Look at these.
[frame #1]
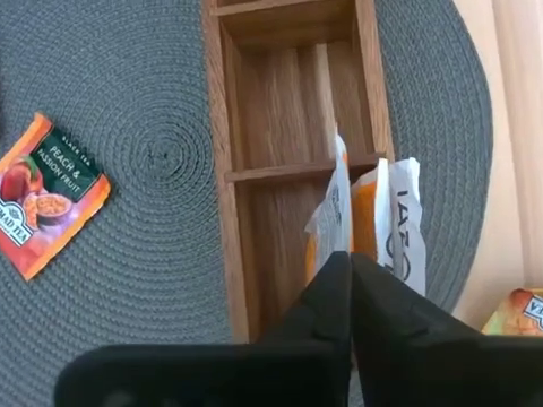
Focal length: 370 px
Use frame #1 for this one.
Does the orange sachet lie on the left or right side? left
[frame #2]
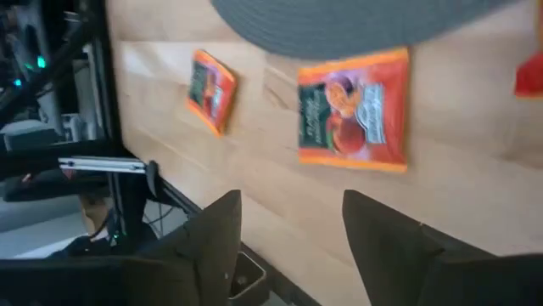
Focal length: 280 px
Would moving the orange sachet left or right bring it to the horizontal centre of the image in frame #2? left
